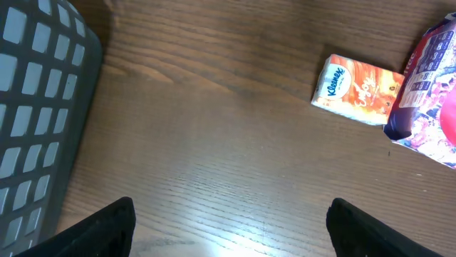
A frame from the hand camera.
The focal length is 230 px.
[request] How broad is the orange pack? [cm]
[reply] Around 7.5 cm across.
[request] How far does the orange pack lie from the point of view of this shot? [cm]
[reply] Maybe 22.9 cm.
